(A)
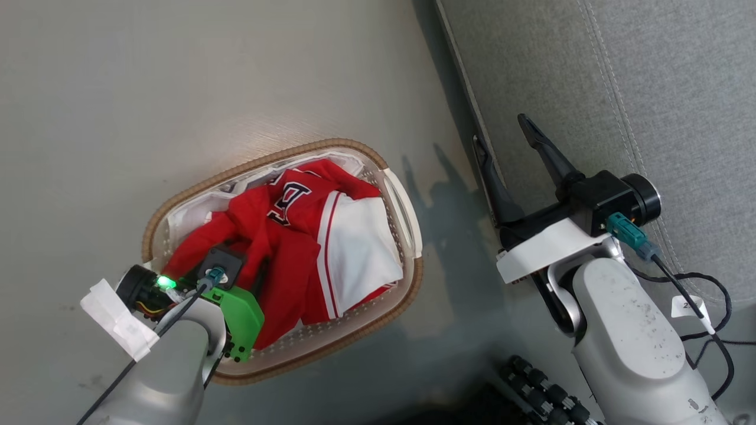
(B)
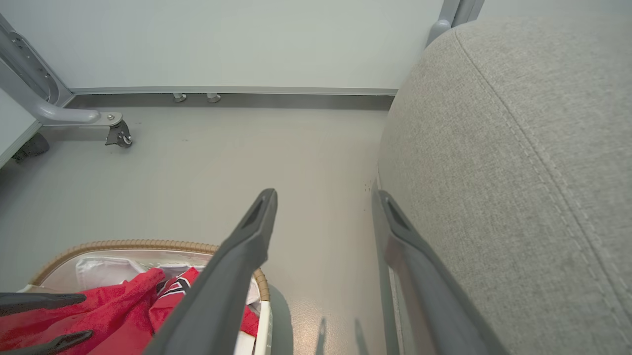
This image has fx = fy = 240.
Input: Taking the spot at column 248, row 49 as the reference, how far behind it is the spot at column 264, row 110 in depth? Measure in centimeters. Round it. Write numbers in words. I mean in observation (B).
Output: thirteen centimetres
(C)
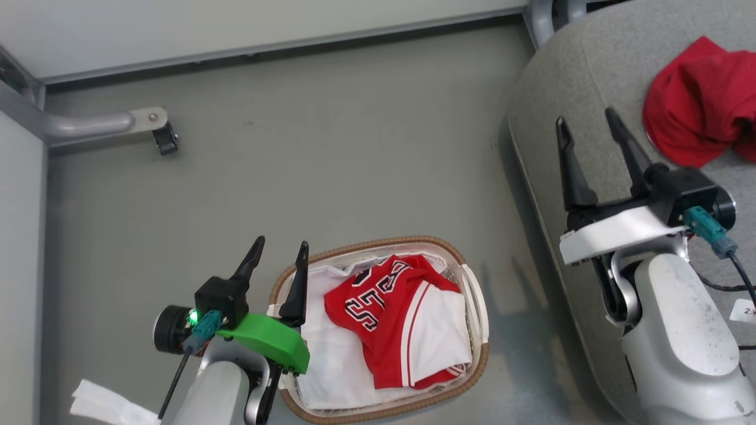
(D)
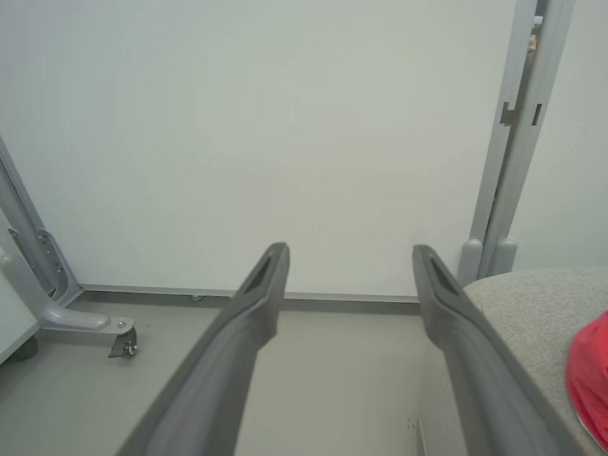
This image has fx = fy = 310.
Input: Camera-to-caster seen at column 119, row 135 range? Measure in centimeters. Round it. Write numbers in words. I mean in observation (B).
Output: fifty-three centimetres
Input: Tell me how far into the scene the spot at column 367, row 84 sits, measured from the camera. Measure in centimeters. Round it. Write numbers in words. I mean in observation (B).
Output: fifty-six centimetres
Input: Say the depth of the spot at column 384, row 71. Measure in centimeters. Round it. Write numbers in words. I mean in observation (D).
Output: forty-six centimetres
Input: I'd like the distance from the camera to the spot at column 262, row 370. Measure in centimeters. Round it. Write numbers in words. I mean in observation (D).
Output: sixty-one centimetres
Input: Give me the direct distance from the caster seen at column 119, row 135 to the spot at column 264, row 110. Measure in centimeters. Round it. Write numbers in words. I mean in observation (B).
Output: thirty-three centimetres
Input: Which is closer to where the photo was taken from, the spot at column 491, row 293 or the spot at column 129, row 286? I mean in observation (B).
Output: the spot at column 491, row 293
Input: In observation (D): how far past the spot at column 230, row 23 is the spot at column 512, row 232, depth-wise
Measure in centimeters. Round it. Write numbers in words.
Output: nine centimetres
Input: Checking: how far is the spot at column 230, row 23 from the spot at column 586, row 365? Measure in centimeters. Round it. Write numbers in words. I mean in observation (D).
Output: fifty-six centimetres
